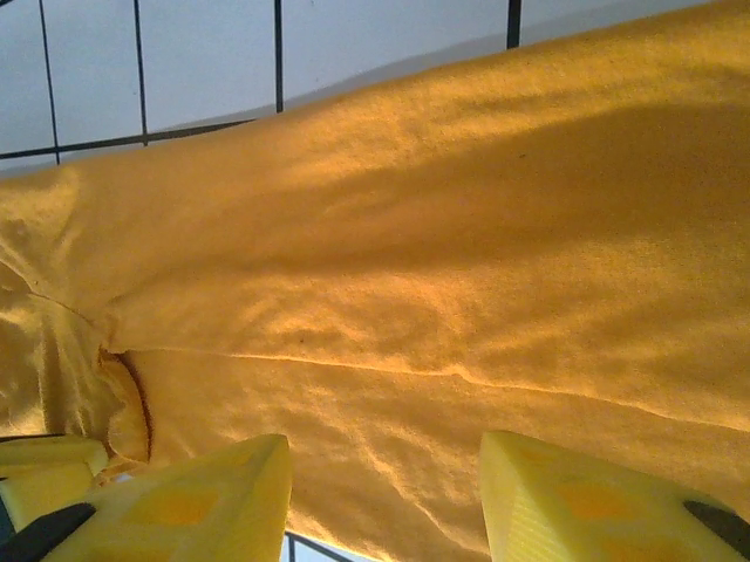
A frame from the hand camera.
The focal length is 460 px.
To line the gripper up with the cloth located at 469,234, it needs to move 3.0 cm to the right.
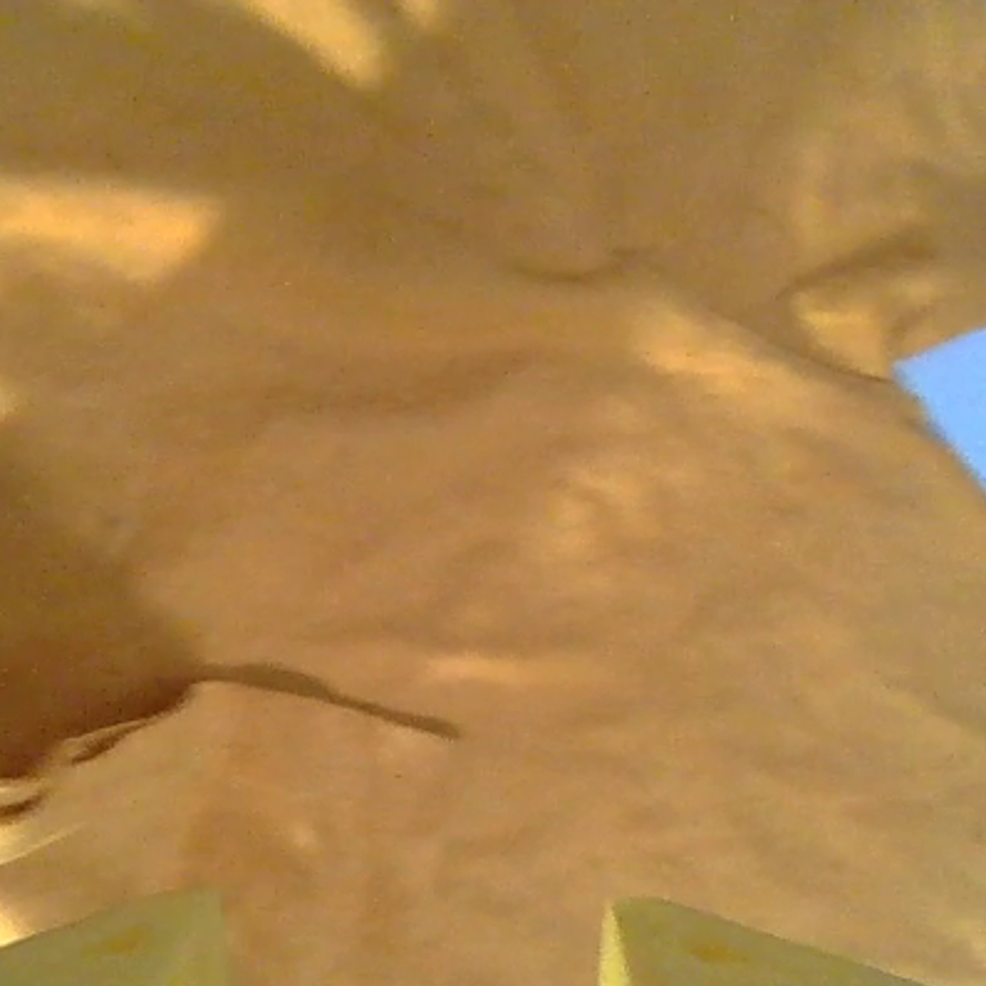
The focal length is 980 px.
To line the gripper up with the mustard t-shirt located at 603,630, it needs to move 4.5 cm to the right.
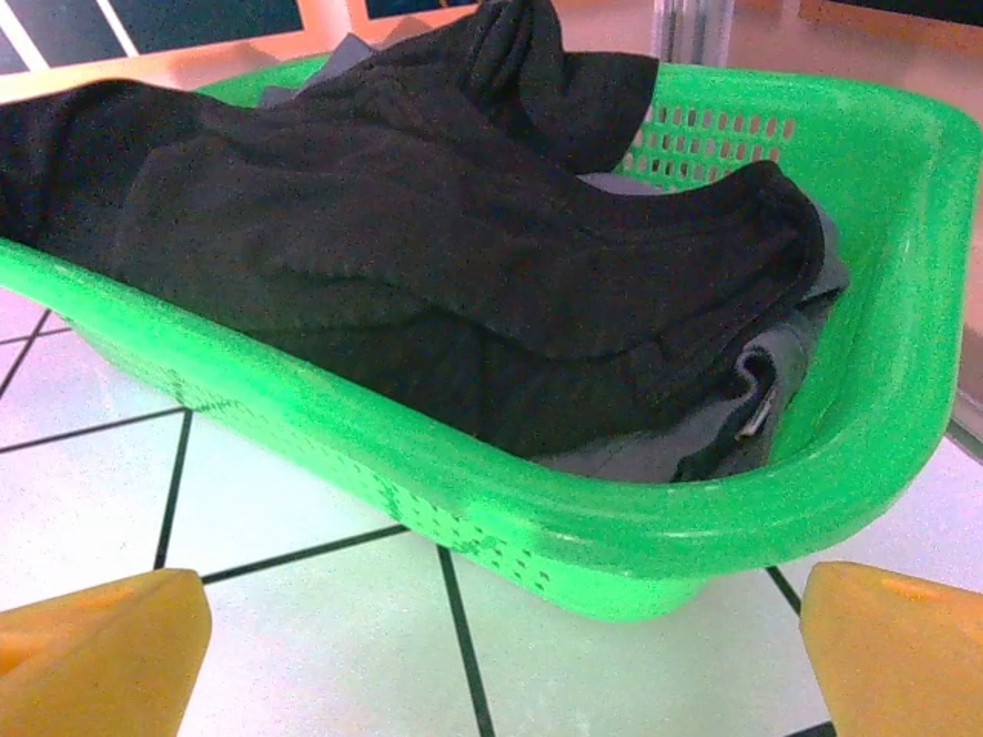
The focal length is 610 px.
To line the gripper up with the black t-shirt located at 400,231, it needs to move 3.7 cm to the left.
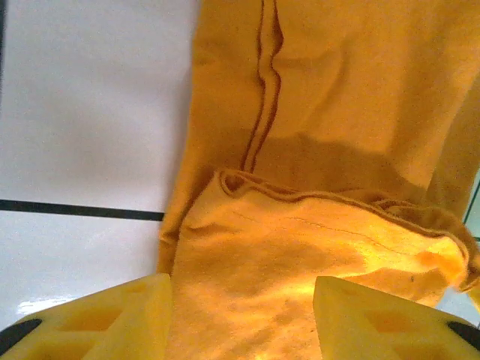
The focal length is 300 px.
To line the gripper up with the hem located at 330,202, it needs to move 3.7 cm to the right.
